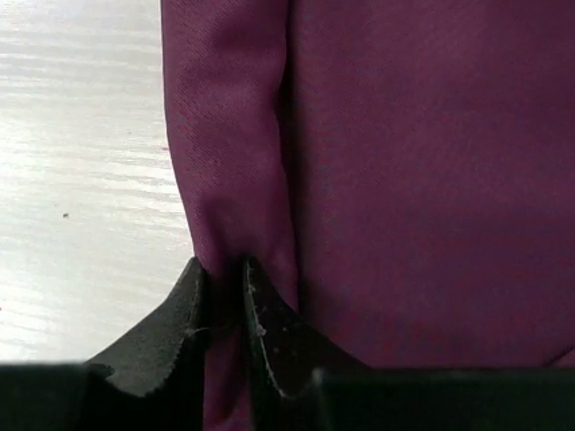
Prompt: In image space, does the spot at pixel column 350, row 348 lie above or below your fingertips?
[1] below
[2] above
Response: 1

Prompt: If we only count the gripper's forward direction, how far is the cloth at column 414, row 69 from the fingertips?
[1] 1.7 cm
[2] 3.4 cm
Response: 2

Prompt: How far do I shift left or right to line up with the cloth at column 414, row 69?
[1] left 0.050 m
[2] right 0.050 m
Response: 2

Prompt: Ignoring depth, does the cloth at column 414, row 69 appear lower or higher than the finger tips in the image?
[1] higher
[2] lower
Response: 1

